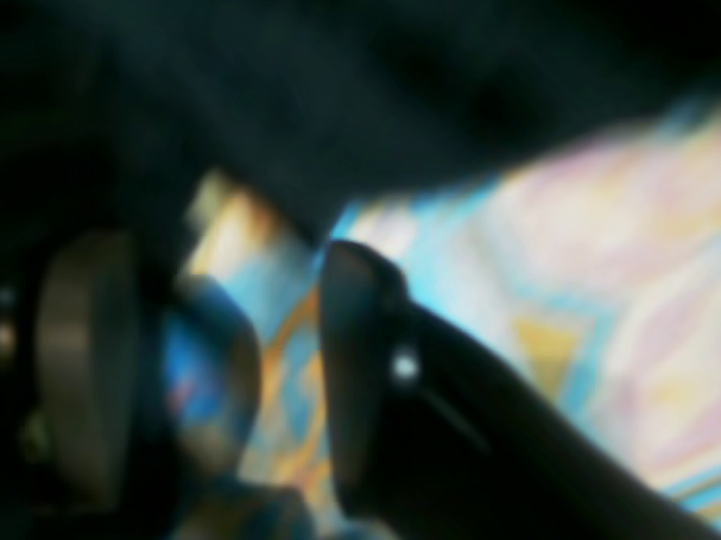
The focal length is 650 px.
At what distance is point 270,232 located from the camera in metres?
0.121

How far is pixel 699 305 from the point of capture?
126 millimetres

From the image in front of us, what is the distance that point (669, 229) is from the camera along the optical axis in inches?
4.98

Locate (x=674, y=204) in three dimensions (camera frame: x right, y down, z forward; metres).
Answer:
(0.051, -0.011, 0.126)

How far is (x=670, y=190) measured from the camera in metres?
0.127

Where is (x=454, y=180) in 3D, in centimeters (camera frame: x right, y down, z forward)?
(1.5, -1.5, 12.0)

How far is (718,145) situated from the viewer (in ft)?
0.415

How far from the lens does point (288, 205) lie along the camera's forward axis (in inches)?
4.75

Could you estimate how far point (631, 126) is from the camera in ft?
0.402

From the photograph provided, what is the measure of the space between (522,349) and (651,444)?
1.07 inches

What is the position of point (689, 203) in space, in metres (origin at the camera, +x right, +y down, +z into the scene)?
(0.054, -0.011, 0.127)

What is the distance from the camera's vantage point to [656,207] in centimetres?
12.7

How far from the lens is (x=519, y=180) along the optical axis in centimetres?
12.3

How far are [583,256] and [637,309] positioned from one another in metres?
0.013
